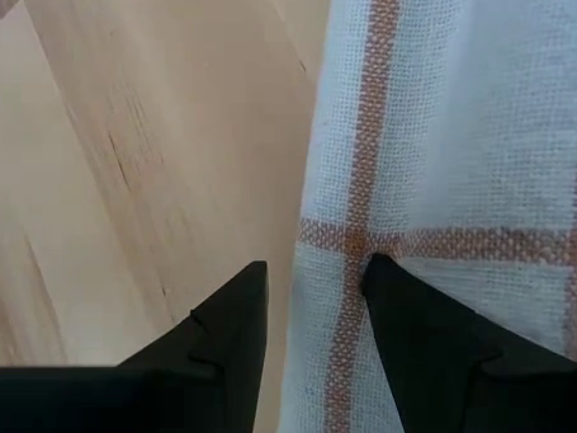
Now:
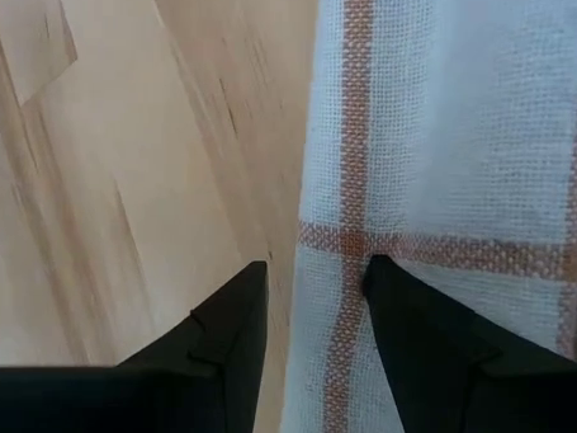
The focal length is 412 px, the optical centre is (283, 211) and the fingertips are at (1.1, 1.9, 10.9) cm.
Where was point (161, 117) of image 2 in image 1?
[63, 174]
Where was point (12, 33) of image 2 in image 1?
out of view
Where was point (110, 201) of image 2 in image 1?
[26, 262]
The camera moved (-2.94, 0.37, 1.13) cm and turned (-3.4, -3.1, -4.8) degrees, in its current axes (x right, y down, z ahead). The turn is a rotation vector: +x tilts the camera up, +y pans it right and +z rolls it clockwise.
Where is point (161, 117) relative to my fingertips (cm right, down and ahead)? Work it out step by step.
Same point in image 1: (63, 174)
Lens distortion: small
With the camera's turn undone = (63, 174) rotated by (3.4, 3.1, 4.8) degrees = (94, 133)
Shift in x = 94 − 161 = -67 px
Pixels from centre = 94 − 283 = -189 px
Depth = (focal length × move right − pixels from centre × move ahead) / shift = (412 × (-2.94) − (-189) × 1.13) / (-67) = (-1211.28 − (-213.57)) / (-67) = -997.71 / (-67) = 14.9 cm
Right of the camera = (x − centre x) × depth / focal length = (161 − 283) × 14.9 / 412 = -4.4 cm
Down from the camera = (y − centre y) × depth / focal length = (117 − 211) × 14.9 / 412 = -3.4 cm
From the fingertips = (right, down, depth) − fingertips = (-4.4, -3.4, 14.9) − (1.1, 1.9, 10.9) = (-5.5, -5.3, 4.0) cm
Would closing now pinch that exact spot? no
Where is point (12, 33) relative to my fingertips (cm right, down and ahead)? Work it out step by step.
Same point in image 1: out of view, so can't triangulate
Depth ≈ 18.1 cm
Right of the camera ≈ -12.1 cm
Down from the camera ≈ -7.9 cm
From the fingertips = (right, down, depth) − fingertips = (-12.1, -7.9, 18.1) − (1.1, 1.9, 10.9) = (-13.2, -9.8, 7.2) cm
Would closing now pinch that exact spot? no
